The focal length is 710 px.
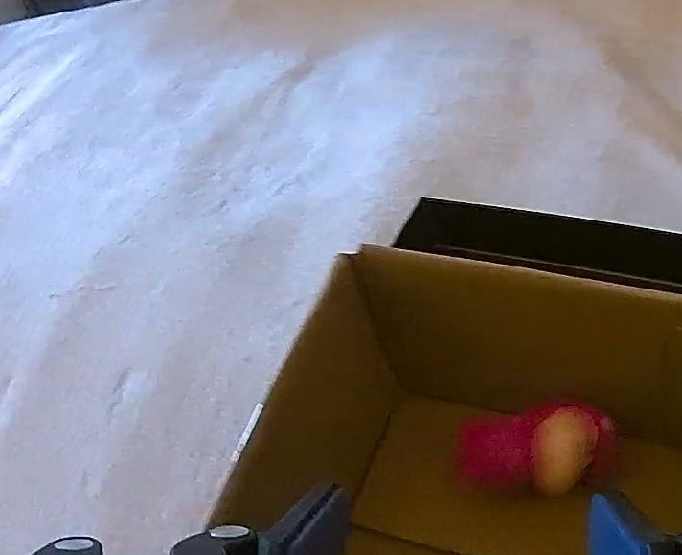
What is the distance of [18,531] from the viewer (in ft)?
1.212

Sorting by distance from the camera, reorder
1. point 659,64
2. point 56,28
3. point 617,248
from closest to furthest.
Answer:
point 617,248
point 659,64
point 56,28

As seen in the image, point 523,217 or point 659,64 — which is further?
point 659,64

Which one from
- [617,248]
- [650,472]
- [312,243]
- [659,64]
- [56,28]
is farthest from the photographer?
[56,28]

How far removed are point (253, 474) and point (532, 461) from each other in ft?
0.371

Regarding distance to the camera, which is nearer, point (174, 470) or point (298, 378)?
point (298, 378)

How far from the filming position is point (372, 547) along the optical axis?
0.292 metres

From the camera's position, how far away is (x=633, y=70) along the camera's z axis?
0.498m

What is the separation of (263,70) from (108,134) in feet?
0.532

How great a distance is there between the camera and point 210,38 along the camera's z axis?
2.439ft

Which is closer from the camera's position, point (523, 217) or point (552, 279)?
point (552, 279)

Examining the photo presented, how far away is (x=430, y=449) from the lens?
313mm

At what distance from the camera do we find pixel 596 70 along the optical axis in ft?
1.659

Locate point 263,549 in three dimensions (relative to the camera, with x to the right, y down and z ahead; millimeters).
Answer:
(-12, 38, 97)

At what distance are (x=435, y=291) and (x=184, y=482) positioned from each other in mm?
177

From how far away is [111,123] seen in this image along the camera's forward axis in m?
0.676

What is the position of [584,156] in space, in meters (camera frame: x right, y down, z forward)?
(0.157, -0.081, 0.443)

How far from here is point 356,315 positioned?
287 millimetres

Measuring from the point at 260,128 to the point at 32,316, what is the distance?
23.5 centimetres

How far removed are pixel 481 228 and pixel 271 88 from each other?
0.312 metres

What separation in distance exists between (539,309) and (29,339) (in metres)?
0.378

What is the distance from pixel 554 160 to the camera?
448mm

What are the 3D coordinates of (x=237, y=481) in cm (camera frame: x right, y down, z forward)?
(-3.5, 6.5, 22.5)
